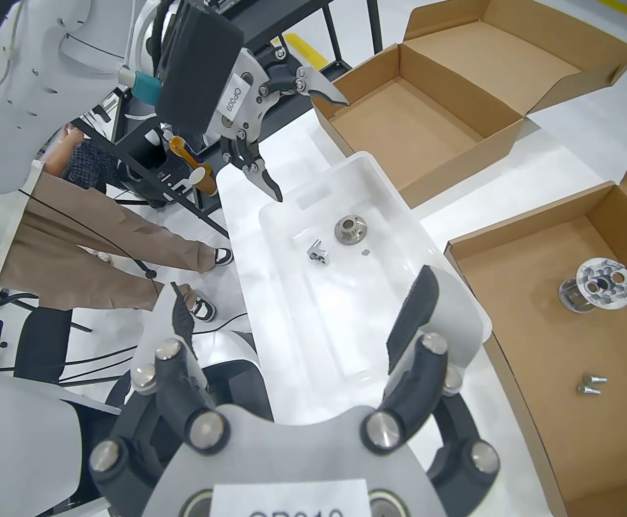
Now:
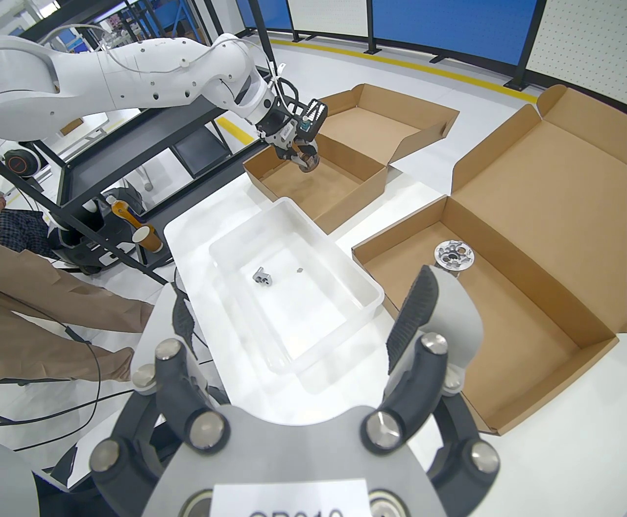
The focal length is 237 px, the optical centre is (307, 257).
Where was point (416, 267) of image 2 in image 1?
[536, 282]
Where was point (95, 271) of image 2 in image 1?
[161, 205]
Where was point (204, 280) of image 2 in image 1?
[254, 243]
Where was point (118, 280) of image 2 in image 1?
[180, 216]
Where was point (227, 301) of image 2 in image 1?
[276, 273]
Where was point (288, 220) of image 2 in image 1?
[362, 182]
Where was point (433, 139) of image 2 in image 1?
[595, 86]
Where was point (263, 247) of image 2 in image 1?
[324, 214]
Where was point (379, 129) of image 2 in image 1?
[512, 57]
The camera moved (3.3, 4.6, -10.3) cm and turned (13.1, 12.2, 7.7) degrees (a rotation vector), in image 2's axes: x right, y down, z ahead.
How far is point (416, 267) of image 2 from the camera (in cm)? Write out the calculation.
Same point in image 1: (536, 282)
Lens distortion: too large to triangulate
Depth by eye ~ 43.5 cm
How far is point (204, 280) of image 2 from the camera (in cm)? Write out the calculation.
Same point in image 1: (254, 243)
Lens distortion: small
With the camera's turn undone = (254, 243) rotated by (-13.1, -12.2, -7.7) degrees = (198, 310)
Shift in y = 310 - 280 = 30 px
Pixels from centre = 310 - 257 = 53 px
Depth = (focal length * move down - pixels from centre * move ahead) / shift = (237 * 4.6 - 53 * (-10.3)) / 30 = (1090.2 - (-545.9)) / 30 = 1636.1 / 30 = 54.5 cm
